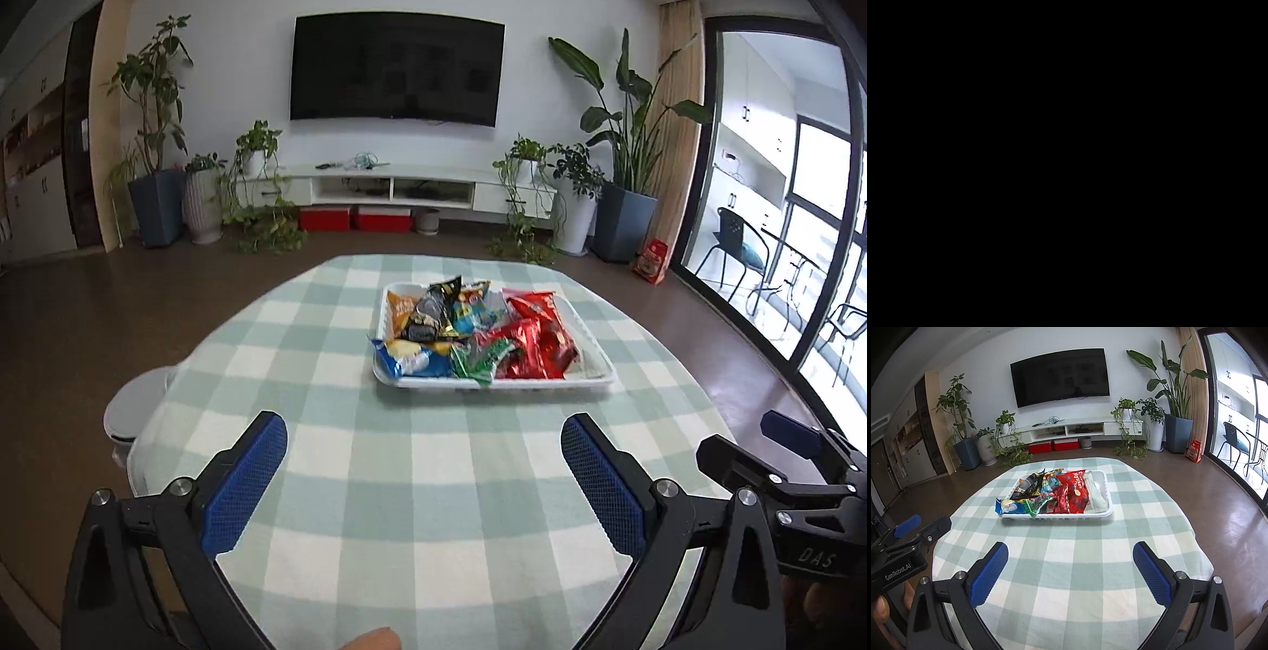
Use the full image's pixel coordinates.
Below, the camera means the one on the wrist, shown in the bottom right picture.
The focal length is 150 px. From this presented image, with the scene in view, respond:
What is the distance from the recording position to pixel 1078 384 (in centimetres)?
166.1

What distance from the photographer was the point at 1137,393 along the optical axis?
166.2cm

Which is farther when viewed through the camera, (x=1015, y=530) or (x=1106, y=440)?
(x=1106, y=440)

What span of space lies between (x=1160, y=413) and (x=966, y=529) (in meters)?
2.23

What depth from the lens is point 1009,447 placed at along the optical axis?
1993 millimetres

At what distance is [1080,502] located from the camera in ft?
1.08

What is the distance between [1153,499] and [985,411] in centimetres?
263.0

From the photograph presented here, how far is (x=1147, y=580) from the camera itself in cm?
7.8

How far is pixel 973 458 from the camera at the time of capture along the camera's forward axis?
82.02 inches

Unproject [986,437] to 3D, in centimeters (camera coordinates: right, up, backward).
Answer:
(-125.1, 91.3, -188.6)

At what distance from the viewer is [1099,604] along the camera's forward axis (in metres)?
0.19

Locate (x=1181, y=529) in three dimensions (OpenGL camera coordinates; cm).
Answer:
(24.7, -6.6, -27.0)

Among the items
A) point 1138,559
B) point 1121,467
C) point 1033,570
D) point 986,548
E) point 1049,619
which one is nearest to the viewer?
point 1138,559

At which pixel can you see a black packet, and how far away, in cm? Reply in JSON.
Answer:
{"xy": [1027, 486], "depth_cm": 38.5}

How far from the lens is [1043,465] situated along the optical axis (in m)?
0.58

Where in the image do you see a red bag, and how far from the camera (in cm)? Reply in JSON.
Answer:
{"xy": [1074, 490], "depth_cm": 33.2}

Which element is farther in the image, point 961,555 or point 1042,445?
point 1042,445

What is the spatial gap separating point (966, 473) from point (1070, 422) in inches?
74.58

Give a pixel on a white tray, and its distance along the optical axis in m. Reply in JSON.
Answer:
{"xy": [1057, 517], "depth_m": 0.312}

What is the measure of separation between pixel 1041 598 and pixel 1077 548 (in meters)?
0.12
